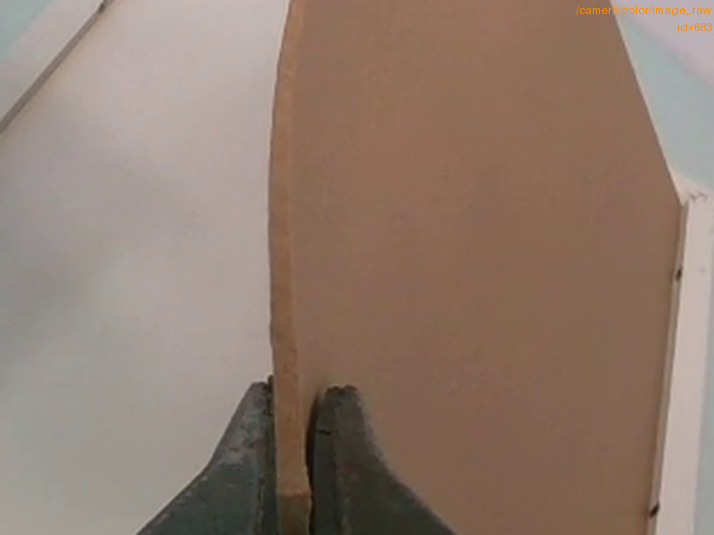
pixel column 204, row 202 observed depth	0.425 m
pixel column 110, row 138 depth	0.423 m
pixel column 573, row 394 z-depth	0.341 m
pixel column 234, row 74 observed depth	0.474 m
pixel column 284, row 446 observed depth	0.116 m
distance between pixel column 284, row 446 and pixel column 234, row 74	0.379 m
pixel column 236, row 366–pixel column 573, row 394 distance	0.129 m
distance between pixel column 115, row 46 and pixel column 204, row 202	0.091 m
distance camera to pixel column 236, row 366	0.385 m
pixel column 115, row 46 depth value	0.453 m
